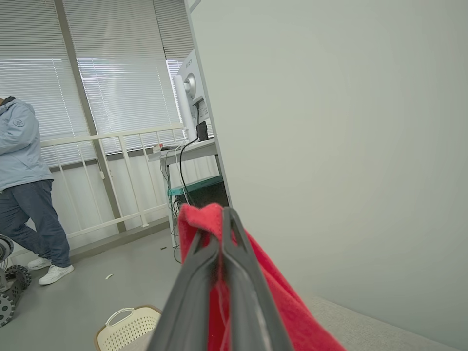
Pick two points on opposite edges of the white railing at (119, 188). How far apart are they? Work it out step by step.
Physical size ≈ 88.5 cm
Endpoints: (111, 133), (125, 220)
Size in the image = √((125 - 111)² + (220 - 133)²) = 88 px
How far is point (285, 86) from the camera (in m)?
0.675
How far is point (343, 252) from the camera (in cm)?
66.6
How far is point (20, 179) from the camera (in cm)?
158.1
